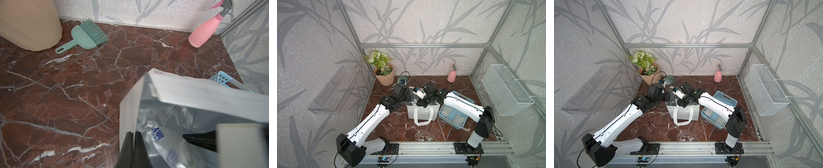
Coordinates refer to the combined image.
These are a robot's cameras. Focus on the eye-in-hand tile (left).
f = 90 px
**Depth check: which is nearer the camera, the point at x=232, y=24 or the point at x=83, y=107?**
the point at x=83, y=107

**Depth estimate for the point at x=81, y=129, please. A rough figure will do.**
0.29 m

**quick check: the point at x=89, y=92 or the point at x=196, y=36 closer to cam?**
the point at x=89, y=92

